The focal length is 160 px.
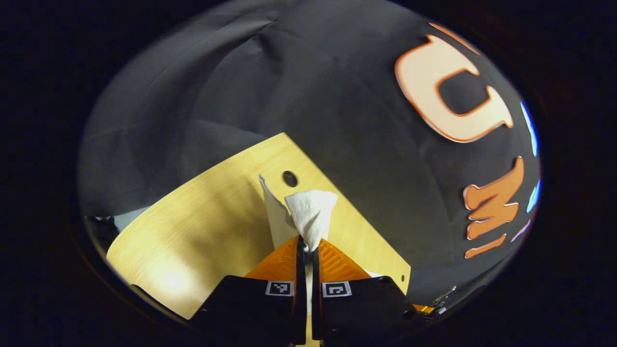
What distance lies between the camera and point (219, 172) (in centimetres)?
33.5

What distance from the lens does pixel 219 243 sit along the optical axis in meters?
0.24

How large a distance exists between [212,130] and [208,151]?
110 millimetres

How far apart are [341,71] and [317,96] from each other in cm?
12.0

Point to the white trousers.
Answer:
[308, 212]

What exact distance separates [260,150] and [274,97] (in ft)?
0.65

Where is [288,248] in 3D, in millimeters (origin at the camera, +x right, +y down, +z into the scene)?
(-18, 70, 118)

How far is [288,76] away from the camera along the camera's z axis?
355 mm

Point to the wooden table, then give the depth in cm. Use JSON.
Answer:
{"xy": [202, 226], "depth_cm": 23.8}

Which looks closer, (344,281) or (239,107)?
(344,281)

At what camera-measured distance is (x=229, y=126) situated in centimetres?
45.9

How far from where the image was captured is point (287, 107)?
0.46 meters

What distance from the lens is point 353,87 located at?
1.150 feet

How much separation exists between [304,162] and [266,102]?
29.1cm

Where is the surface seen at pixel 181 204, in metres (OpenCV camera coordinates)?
(-0.256, 0.063, 0.226)

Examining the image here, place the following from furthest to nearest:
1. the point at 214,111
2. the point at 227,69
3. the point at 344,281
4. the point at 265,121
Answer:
1. the point at 265,121
2. the point at 214,111
3. the point at 227,69
4. the point at 344,281

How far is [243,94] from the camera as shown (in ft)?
1.23

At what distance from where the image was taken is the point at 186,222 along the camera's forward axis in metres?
0.22
